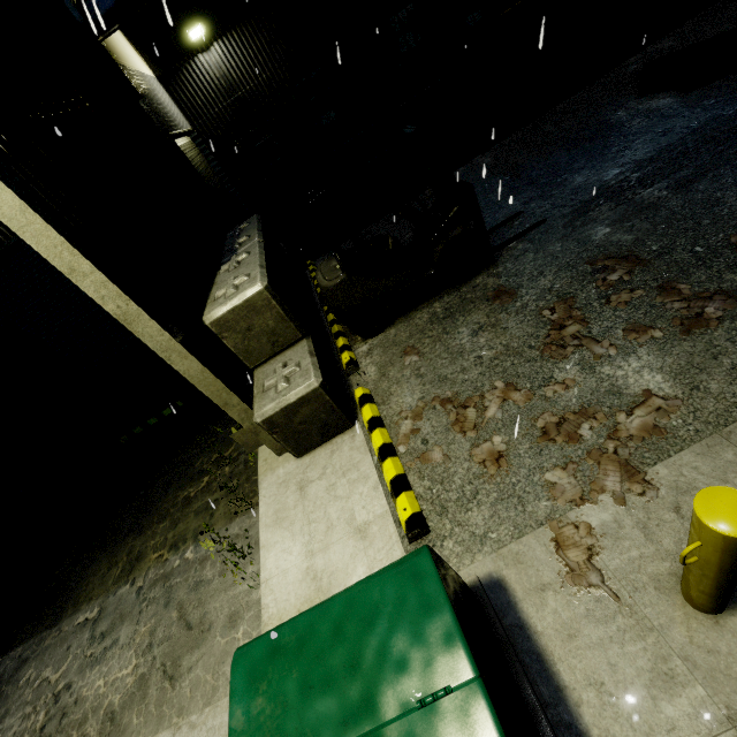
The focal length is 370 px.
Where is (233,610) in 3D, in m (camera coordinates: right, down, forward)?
(-1.58, 2.84, 4.31)

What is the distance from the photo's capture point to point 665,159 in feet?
18.2

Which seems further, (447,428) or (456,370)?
(456,370)

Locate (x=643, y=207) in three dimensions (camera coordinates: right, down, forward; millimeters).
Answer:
(3761, -2200, 5047)

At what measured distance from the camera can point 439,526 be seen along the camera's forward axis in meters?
3.40

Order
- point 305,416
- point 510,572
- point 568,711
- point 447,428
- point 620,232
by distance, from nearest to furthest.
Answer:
point 568,711
point 510,572
point 447,428
point 305,416
point 620,232

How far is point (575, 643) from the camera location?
7.69 ft

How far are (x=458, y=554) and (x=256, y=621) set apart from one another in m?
2.51

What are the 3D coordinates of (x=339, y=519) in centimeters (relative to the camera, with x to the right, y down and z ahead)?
(-32, 167, 407)

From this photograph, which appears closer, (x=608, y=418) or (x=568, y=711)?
(x=568, y=711)

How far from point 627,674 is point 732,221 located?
15.7ft

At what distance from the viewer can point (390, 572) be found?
2.10 meters

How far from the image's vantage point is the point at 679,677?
205 centimetres

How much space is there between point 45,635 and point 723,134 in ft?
41.1

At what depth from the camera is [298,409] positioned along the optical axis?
451cm

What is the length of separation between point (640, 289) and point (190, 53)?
46.8 feet

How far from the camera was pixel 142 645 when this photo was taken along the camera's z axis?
15.1 feet

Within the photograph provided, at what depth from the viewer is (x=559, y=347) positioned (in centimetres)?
413

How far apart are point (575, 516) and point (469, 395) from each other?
172 cm

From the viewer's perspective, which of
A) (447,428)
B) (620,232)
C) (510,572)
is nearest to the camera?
(510,572)

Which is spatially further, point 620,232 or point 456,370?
point 620,232

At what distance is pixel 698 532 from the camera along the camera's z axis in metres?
1.62

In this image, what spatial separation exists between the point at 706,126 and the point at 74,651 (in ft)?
39.3
